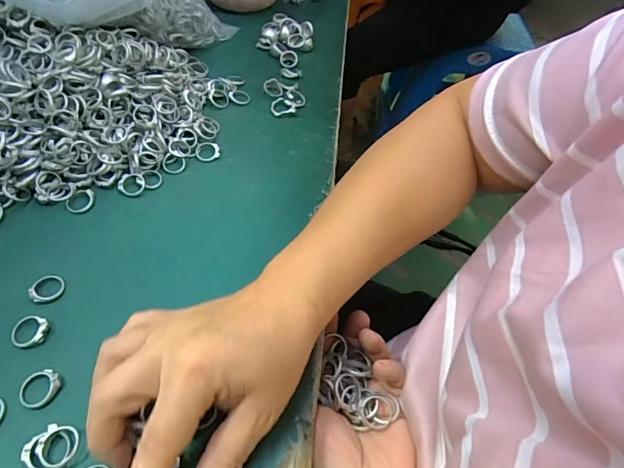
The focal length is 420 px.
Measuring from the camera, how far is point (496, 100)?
10.58 inches

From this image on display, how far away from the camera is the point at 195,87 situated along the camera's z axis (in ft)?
1.345

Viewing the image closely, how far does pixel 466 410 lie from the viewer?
0.239 meters

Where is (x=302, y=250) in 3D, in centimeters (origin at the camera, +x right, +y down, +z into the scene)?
(-0.7, 1.0, 26.9)

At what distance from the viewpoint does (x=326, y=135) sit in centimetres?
41.2

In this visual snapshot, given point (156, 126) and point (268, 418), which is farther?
point (156, 126)

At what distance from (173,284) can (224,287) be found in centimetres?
3.6

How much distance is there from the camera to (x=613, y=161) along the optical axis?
0.208 meters

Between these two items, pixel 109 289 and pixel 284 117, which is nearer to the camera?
pixel 109 289

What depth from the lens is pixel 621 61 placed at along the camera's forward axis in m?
0.215

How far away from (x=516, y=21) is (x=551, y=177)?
98.0 cm

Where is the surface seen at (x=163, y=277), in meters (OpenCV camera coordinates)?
(-0.108, 0.030, 0.297)

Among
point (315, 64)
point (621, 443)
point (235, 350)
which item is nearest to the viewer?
point (621, 443)

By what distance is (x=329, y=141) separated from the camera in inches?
16.02

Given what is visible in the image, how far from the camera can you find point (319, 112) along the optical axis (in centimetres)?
43.4

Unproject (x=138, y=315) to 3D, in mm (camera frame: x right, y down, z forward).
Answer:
(-105, 48, 249)

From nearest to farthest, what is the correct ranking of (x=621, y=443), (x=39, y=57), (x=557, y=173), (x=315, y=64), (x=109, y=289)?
(x=621, y=443)
(x=557, y=173)
(x=109, y=289)
(x=39, y=57)
(x=315, y=64)

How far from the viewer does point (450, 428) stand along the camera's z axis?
0.244 meters

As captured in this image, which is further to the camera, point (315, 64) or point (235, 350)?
point (315, 64)

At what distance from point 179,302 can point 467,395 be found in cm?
18.4

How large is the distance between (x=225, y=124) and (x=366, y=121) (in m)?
0.958

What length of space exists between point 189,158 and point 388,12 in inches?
32.16

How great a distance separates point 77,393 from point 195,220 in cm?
14.3
